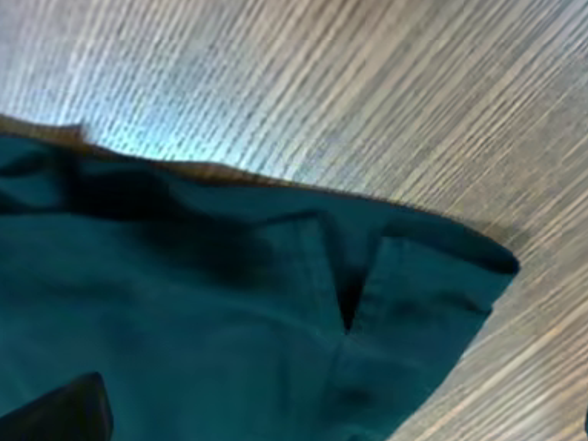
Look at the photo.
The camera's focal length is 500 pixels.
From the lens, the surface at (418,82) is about 5.9 inches away.
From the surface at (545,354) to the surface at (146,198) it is 6.7 inches.
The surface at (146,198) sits 7.2 inches from the camera.
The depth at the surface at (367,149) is 6.4 inches.
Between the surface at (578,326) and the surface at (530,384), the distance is 1.5 inches.
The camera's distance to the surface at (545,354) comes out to 7.8 inches.
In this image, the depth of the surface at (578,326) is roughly 7.4 inches.
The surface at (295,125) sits 6.4 inches from the camera.
